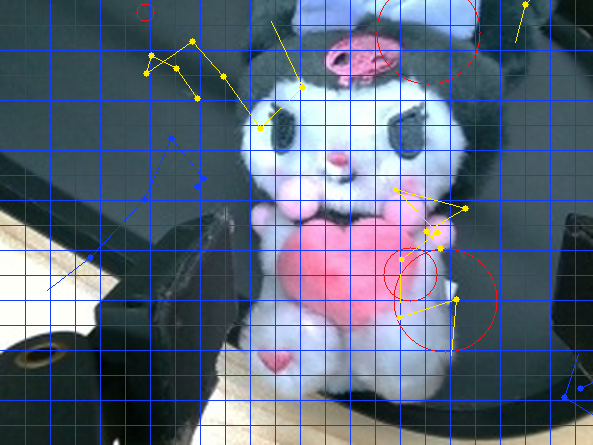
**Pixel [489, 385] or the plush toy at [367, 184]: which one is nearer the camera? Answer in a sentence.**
Of pixel [489, 385] and the plush toy at [367, 184], the lower depth value goes to the plush toy at [367, 184].

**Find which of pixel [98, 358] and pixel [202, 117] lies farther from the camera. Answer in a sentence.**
Of pixel [98, 358] and pixel [202, 117], the camera is farther from pixel [202, 117].

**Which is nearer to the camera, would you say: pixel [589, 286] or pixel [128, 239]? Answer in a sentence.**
Between pixel [589, 286] and pixel [128, 239], the lens is nearest to pixel [589, 286].

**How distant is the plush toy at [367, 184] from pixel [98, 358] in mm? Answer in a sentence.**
Taking depth into account, pixel [98, 358] and the plush toy at [367, 184] are 71 millimeters apart.

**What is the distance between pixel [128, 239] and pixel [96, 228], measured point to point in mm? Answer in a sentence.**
Measured in 3D, the distance from pixel [128, 239] to pixel [96, 228] is 11 millimeters.

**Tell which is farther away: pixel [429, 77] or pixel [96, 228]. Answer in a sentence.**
Checking pixel [429, 77] against pixel [96, 228], the farther from the camera turns out to be pixel [96, 228].

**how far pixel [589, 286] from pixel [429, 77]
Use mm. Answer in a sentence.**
The actual distance between pixel [589, 286] and pixel [429, 77] is close to 62 millimeters.

